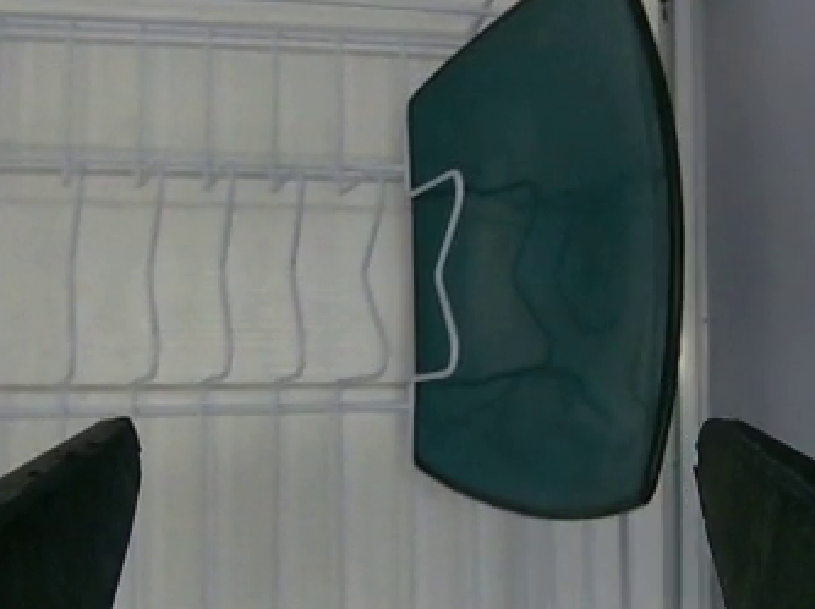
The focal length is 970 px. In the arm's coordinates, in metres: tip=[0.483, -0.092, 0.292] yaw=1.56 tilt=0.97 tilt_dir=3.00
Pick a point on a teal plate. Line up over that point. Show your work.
Teal plate: pixel (549, 248)
Where the gripper would land: (297, 417)
Gap right in the picture ≈ 0.075 m
Gap up in the picture ≈ 0.057 m
Picture right, in the arm's axes = (cos(yaw), sin(yaw)) = (cos(1.56), sin(1.56)) = (0.011, 1.000)
Picture up, in the arm's axes = (-sin(yaw), cos(yaw)) = (-1.000, 0.011)
Move = gap right × picture right + gap up × picture up = 0.075 × (0.011, 1.000) + 0.057 × (-1.000, 0.011) = (-0.056, 0.076) m
Goal = tip + move = (0.483, -0.092) + (-0.056, 0.076) = (0.427, -0.016) m
Distance to move = √((-0.056)² + 0.076²) = 0.094 m
Lined up before moving (within 0.02 m)? 0.094 ≥ 0.02, so no
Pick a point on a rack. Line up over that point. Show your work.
Rack: pixel (157, 162)
Where the gripper would land: (297, 417)
Gap right in the picture ≈ -0.064 m
Gap up in the picture ≈ 0.117 m
Picture right, in the arm's axes = (cos(yaw), sin(yaw)) = (cos(1.56), sin(1.56)) = (0.011, 1.000)
Picture up, in the arm's axes = (-sin(yaw), cos(yaw)) = (-1.000, 0.011)
Move = gap right × picture right + gap up × picture up = -0.064 × (0.011, 1.000) + 0.117 × (-1.000, 0.011) = (-0.118, -0.063) m
Goal = tip + move = (0.483, -0.092) + (-0.118, -0.063) = (0.365, -0.155) m
Distance to move = √((-0.118)² + (-0.063)²) = 0.134 m
Lined up before moving (within 0.02 m)? 0.134 ≥ 0.02, so no
